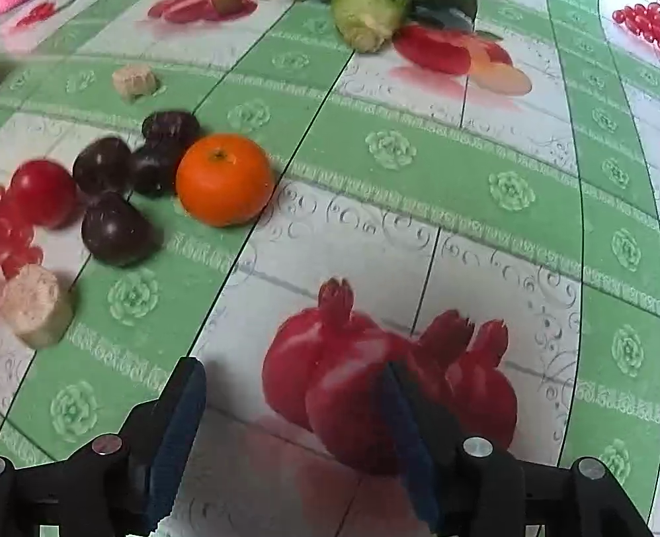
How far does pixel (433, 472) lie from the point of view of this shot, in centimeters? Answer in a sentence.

Pixel (433, 472) has a depth from the camera of 7.4 centimeters.

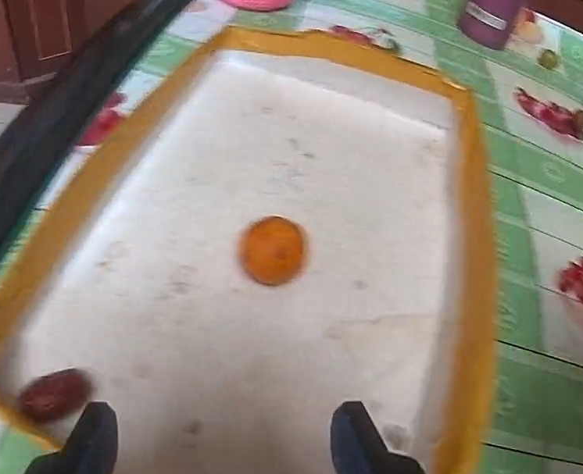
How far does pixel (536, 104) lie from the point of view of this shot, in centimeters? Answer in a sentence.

Pixel (536, 104) has a depth from the camera of 42.2 centimeters.

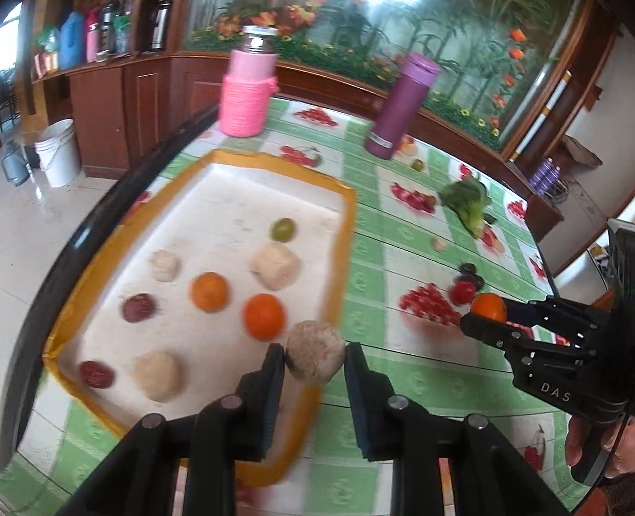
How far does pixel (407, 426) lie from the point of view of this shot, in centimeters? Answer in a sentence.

Pixel (407, 426) has a depth from the camera of 5.9 centimeters.

